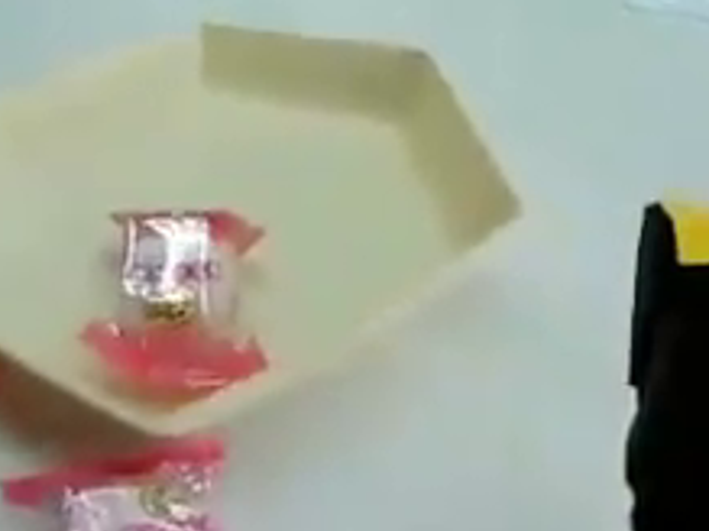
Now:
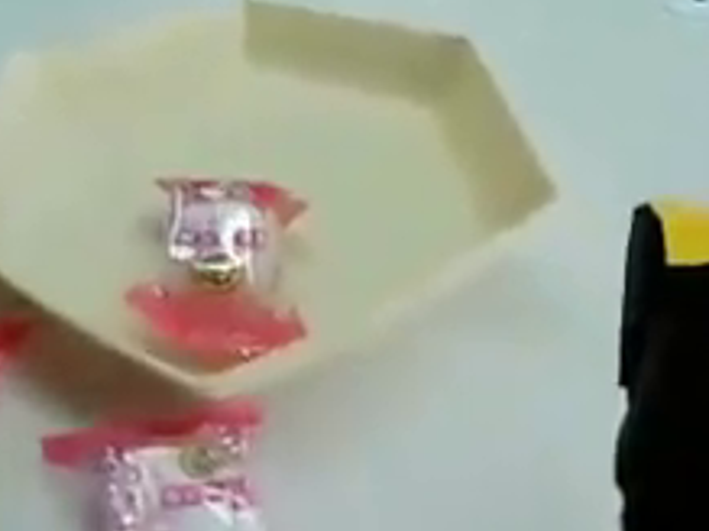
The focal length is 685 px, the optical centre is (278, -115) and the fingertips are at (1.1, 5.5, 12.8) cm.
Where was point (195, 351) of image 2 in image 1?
[154, 387]
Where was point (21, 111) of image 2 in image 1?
out of view
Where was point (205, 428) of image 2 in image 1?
[165, 466]
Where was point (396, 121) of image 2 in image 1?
[359, 140]
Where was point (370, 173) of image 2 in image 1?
[333, 194]
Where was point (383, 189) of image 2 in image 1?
[345, 211]
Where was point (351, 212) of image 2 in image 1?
[312, 235]
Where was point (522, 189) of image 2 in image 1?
[486, 205]
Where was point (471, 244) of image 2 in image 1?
[437, 262]
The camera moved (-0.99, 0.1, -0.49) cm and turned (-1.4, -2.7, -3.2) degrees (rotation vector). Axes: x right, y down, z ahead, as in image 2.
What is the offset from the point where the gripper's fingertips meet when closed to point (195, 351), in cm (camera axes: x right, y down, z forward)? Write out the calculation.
Match in image 1: (154, 387)
Lens distortion: too large to triangulate
Depth ≈ 13.9 cm
Right of the camera ≈ -2.0 cm
Down from the camera ≈ 11.4 cm
From the fingertips = (right, down, depth) − fingertips = (-2.0, 11.4, 13.9) − (1.1, 5.5, 12.8) = (-3.1, 5.9, 1.1) cm
Between the fingers? no
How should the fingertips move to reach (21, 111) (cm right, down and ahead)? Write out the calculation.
Match in image 1: out of view, so can't triangulate
Depth ≈ 24.3 cm
Right of the camera ≈ -10.0 cm
Down from the camera ≈ 8.8 cm
From the fingertips = (right, down, depth) − fingertips = (-10.0, 8.8, 24.3) − (1.1, 5.5, 12.8) = (-11.1, 3.3, 11.5) cm
Between the fingers? no
